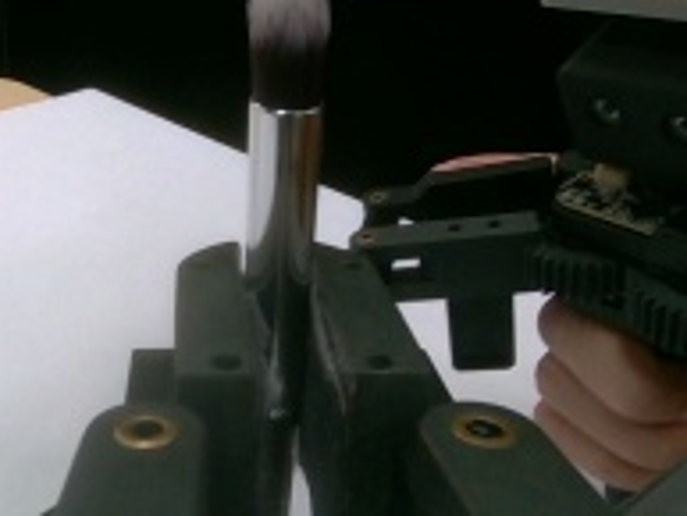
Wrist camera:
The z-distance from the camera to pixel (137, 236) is 42.1 centimeters.
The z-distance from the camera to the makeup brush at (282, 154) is 8.4 centimeters.
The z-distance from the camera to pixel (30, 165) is 45.8 centimeters.
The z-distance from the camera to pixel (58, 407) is 28.8 centimeters.
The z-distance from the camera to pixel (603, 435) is 21.6 centimeters.
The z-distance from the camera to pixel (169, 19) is 115.1 centimeters.
